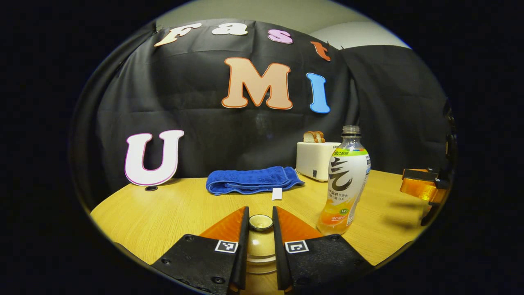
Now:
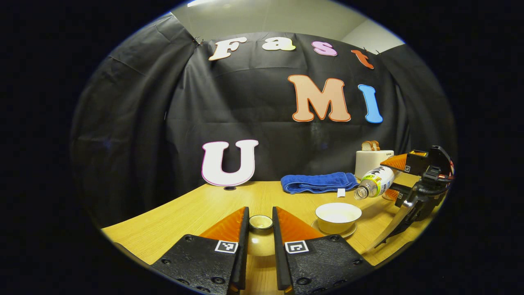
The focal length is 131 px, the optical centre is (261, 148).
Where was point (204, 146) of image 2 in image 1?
[128, 139]
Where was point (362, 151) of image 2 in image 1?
[303, 142]
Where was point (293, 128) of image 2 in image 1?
[223, 116]
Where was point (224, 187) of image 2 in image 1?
[146, 187]
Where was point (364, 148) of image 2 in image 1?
[306, 140]
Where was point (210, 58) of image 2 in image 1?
[156, 44]
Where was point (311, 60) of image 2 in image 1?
[259, 45]
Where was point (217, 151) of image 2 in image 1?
[139, 145]
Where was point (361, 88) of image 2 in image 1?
[310, 76]
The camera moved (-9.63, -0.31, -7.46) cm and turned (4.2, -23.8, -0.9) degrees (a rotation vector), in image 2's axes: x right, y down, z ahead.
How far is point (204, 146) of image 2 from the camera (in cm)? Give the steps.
In image 1: (128, 139)
Lens distortion: too large to triangulate
Depth ≈ 61.6 cm
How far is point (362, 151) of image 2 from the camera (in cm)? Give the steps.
In image 1: (303, 142)
Lens distortion: too large to triangulate
Depth ≈ 50.5 cm
